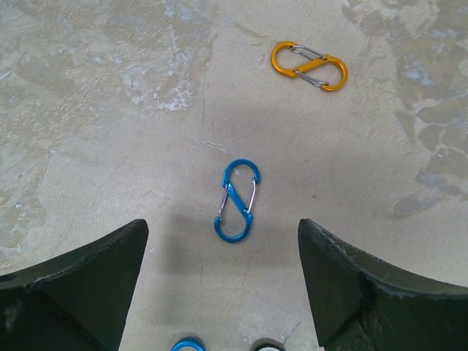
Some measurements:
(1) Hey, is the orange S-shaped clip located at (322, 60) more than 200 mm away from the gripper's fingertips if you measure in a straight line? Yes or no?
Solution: No
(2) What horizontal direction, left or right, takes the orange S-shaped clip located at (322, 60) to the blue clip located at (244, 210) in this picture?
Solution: Left
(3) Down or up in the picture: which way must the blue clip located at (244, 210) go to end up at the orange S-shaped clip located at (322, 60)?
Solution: Up
